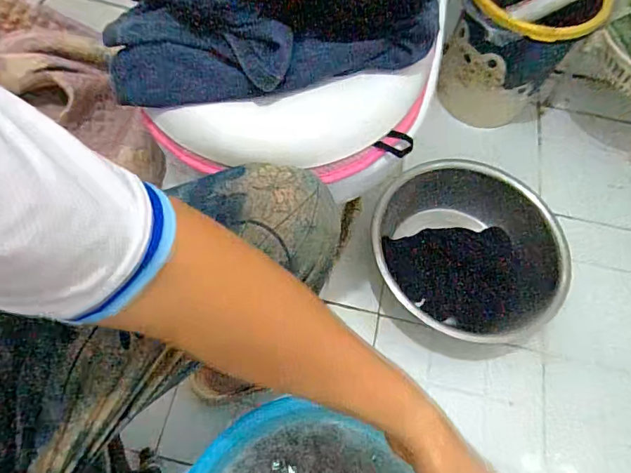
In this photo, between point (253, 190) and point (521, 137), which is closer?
point (253, 190)

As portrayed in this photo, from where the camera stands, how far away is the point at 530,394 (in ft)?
2.512

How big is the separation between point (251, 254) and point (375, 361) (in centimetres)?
11.5

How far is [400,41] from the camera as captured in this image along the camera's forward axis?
42.4cm

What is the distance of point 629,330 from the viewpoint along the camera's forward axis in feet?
2.731

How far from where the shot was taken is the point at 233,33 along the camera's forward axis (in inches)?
15.77

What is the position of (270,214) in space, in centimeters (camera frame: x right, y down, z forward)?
(-3.3, -1.6, 32.9)

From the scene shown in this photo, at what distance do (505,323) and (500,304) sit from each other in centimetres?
3.7

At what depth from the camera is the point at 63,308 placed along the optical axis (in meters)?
0.225

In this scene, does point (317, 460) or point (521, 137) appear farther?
point (521, 137)

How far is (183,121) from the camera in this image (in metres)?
0.429

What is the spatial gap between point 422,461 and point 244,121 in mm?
324

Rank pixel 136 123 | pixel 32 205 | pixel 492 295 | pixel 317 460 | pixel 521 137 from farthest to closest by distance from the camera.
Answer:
pixel 521 137
pixel 492 295
pixel 317 460
pixel 136 123
pixel 32 205

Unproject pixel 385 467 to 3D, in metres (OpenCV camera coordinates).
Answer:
(0.098, 0.323, 0.623)

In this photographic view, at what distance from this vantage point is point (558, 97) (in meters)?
1.013

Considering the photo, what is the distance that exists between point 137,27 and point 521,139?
87.7 cm

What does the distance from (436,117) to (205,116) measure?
0.737 meters

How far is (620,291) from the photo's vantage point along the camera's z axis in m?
0.867

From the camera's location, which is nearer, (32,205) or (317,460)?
(32,205)

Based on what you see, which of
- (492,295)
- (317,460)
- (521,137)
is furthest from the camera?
(521,137)

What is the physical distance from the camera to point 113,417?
0.353 metres

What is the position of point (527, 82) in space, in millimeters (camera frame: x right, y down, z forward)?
(419, -305, 881)

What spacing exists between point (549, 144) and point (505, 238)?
33.5 cm
